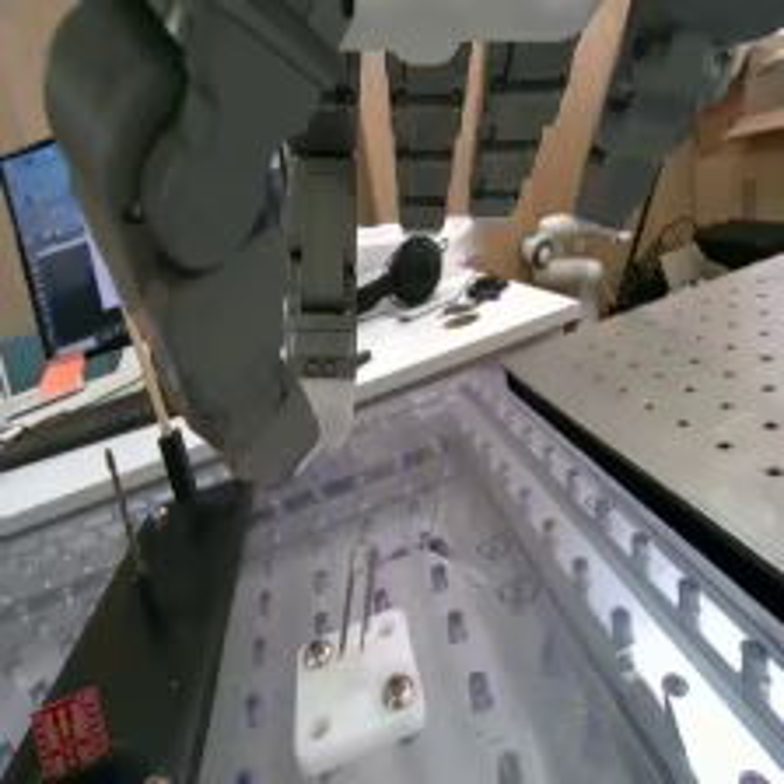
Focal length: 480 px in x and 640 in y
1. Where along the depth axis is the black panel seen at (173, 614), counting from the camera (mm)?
209 mm.
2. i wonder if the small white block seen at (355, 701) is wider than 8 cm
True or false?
False.
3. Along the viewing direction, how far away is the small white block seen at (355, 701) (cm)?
15 cm.
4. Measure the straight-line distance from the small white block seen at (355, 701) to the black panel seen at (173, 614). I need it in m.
0.11 m.
